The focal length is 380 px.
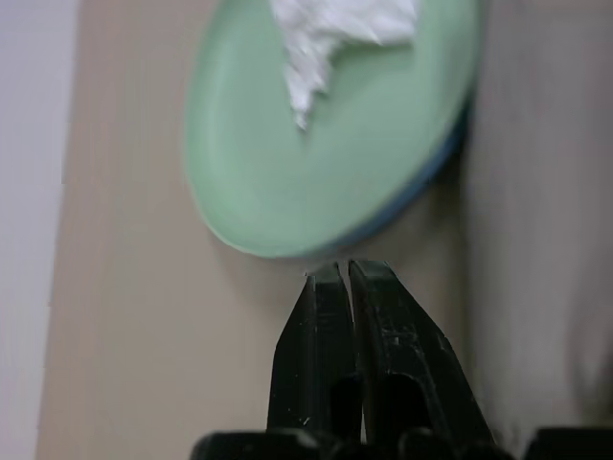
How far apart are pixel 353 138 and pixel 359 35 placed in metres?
0.045

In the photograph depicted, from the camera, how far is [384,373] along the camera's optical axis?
6.2 centimetres

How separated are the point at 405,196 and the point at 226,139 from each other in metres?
0.150

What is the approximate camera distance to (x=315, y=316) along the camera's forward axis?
73 mm

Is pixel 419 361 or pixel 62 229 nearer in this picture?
pixel 419 361

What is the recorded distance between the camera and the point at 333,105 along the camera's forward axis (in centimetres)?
18.9

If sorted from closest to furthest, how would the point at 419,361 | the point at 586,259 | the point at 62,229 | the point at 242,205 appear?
1. the point at 419,361
2. the point at 586,259
3. the point at 242,205
4. the point at 62,229

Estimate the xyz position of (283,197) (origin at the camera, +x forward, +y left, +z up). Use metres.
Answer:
(0.208, 0.013, 0.018)

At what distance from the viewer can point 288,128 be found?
0.213m

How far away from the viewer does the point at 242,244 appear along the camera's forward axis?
8.21 inches

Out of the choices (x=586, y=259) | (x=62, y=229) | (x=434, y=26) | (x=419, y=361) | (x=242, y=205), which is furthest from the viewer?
(x=62, y=229)

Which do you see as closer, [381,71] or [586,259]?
[586,259]

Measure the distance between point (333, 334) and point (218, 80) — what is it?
9.44 inches

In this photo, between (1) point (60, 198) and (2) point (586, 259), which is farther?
(1) point (60, 198)

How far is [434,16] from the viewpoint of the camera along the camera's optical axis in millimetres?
151

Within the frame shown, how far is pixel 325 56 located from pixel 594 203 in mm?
130

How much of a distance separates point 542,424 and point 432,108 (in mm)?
113

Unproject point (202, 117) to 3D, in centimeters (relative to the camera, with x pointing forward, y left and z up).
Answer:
(26.7, 7.4, 8.0)

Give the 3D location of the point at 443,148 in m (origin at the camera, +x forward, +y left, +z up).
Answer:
(0.133, -0.049, 0.029)

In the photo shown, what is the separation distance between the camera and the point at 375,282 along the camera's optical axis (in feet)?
0.267

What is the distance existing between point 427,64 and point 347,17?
4.5cm

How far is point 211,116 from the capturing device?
26.5 centimetres

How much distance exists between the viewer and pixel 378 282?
0.082 metres
